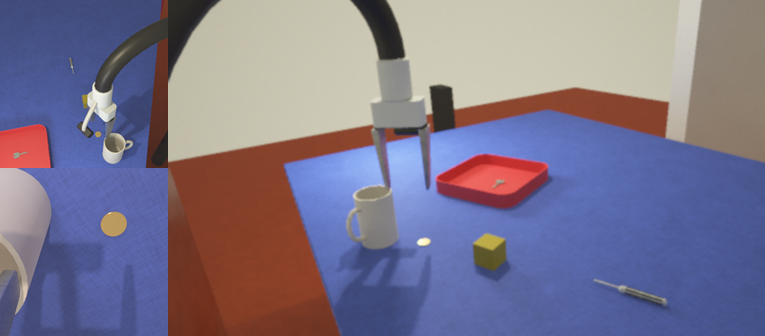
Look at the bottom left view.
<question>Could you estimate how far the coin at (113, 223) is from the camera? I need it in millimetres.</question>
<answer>Estimated at 214 millimetres.</answer>
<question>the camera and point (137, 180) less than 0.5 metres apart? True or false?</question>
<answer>True.</answer>
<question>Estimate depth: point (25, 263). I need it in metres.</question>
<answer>About 0.116 metres from the camera.</answer>
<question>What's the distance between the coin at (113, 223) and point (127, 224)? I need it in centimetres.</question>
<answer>Straight line: 1.4 centimetres.</answer>
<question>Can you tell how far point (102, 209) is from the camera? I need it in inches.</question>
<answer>Close to 8.2 inches.</answer>
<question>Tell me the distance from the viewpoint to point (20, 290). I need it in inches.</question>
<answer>Its depth is about 5.5 inches.</answer>
